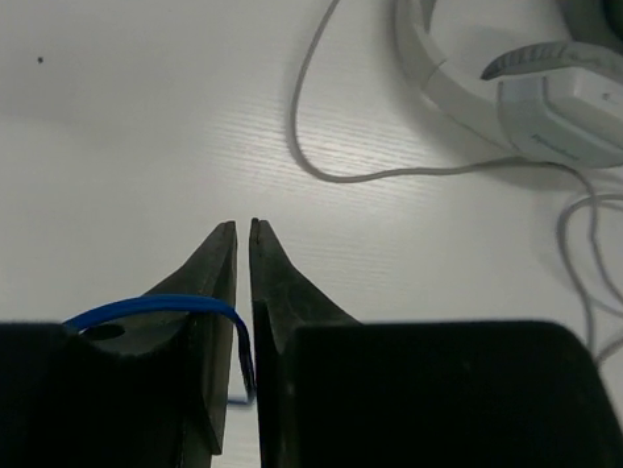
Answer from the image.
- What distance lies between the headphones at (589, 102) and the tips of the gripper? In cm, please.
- ~24.5 centimetres
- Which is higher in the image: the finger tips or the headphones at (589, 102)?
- the headphones at (589, 102)
